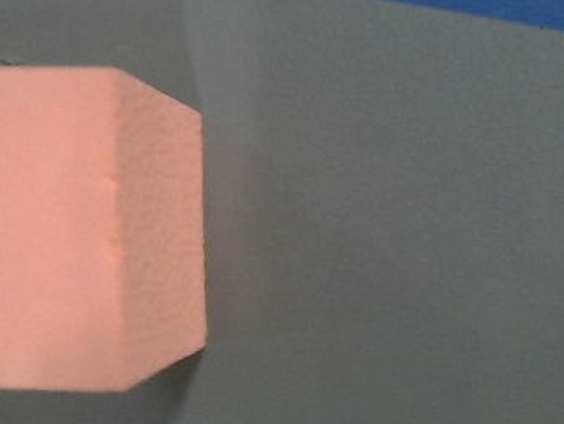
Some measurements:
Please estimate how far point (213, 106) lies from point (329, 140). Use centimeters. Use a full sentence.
In the real scene, point (213, 106) and point (329, 140) are separated by 3.2 centimeters, point to point.

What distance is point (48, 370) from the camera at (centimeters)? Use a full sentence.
The z-distance from the camera to point (48, 370) is 15.1 centimeters.

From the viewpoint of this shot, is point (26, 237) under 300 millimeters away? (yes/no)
yes

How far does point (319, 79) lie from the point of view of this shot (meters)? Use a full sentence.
From the viewpoint of this photo, point (319, 79) is 0.204 meters away.

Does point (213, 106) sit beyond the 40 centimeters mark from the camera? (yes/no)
no

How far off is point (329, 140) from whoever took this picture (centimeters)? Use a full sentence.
Point (329, 140) lies at roughly 20.3 centimeters from the camera.

